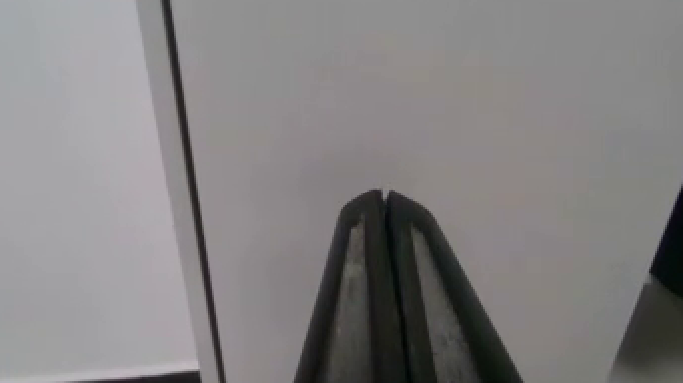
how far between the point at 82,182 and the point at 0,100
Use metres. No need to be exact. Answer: 0.09 metres.
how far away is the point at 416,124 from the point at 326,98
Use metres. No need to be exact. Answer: 0.04 metres.
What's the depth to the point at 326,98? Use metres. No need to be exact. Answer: 0.25 metres.
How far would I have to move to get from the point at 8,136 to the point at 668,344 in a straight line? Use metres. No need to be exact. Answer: 0.62 metres.
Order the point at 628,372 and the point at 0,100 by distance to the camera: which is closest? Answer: The point at 0,100.
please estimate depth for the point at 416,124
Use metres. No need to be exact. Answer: 0.26 metres.
